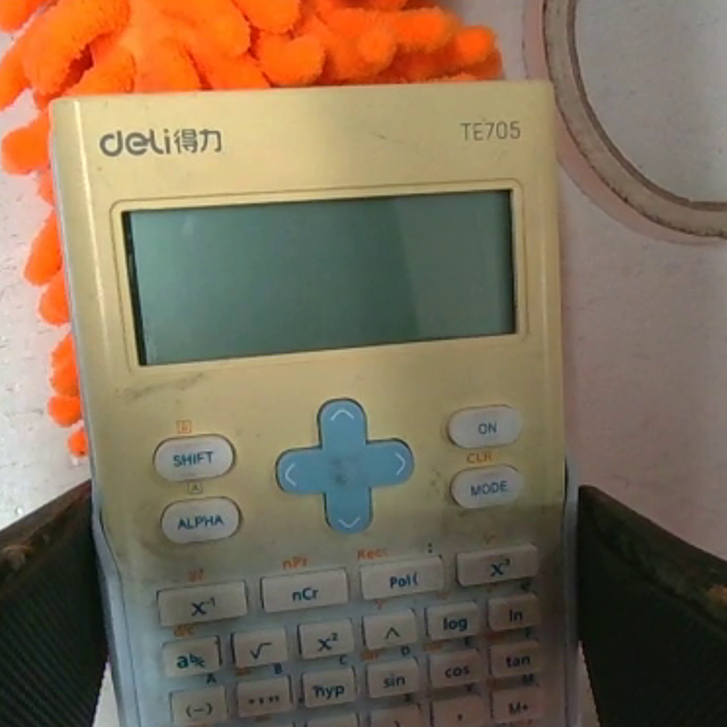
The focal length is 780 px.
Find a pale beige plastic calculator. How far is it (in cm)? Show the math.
Location: (323, 280)
Edges: (94, 489), (565, 472)
Span in pixels = √((565 - 94)² + (489 - 472)²) = 471 px
Real span ≈ 7.0 cm
Depth = focal length · real span / span in pixels = 780 · 7.0 / 471 = 11.6 cm
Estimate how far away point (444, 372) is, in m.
0.11
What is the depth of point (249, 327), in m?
0.11
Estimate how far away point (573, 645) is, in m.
0.12
